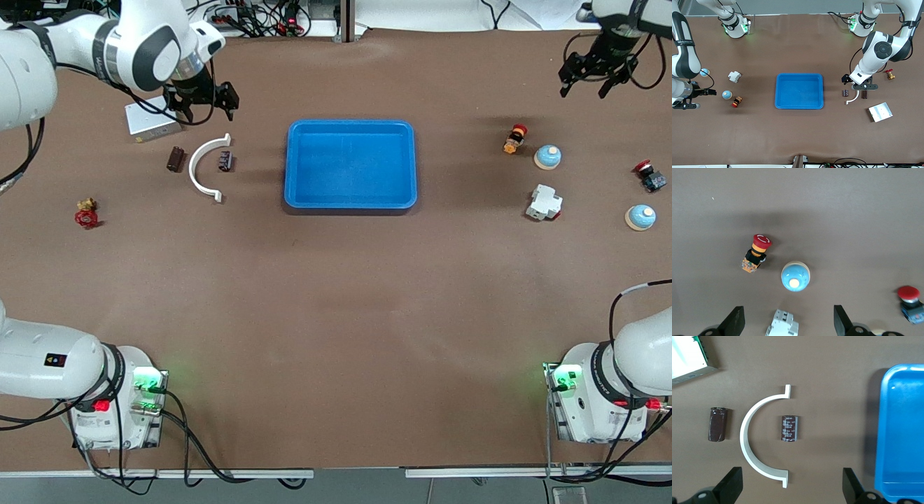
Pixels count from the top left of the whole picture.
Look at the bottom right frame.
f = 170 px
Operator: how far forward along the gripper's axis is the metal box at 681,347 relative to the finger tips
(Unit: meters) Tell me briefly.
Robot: 0.131 metres in the pointing direction.
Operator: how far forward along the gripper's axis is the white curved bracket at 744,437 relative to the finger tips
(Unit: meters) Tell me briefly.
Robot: 0.157 metres in the pointing direction.
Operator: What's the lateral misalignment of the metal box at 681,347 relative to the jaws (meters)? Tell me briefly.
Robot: 0.193 metres to the left.
